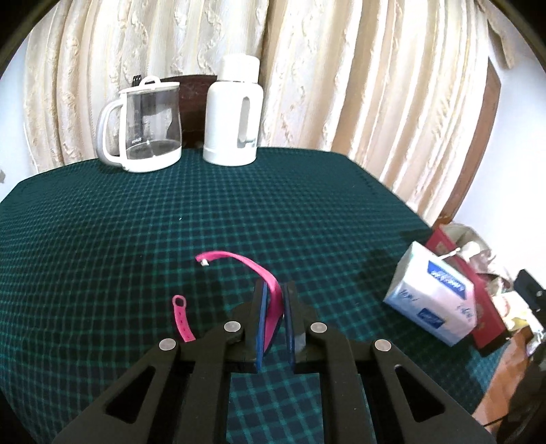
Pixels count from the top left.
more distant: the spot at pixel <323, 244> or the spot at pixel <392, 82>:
The spot at pixel <392, 82>.
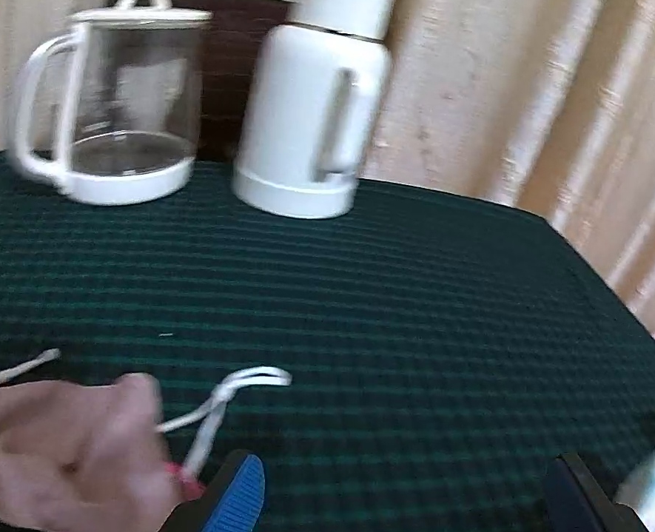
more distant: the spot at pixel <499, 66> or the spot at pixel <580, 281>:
The spot at pixel <499, 66>.
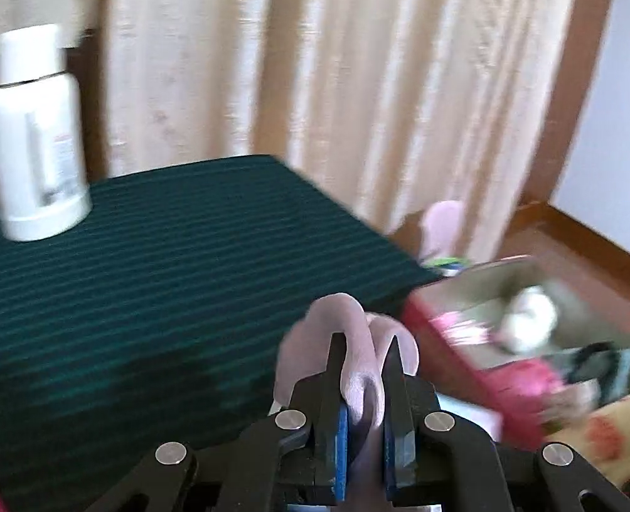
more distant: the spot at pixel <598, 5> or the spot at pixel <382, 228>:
The spot at pixel <598, 5>.
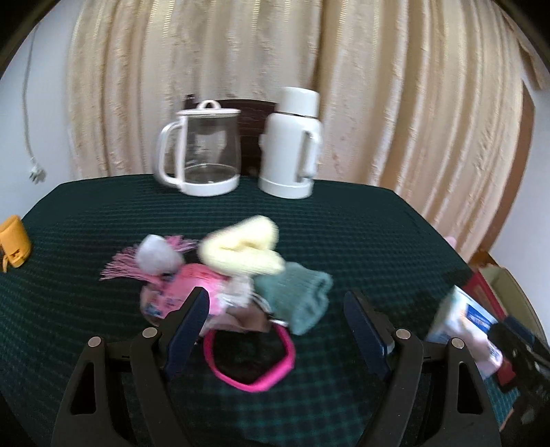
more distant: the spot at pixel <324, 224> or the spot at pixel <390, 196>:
The spot at pixel <390, 196>.
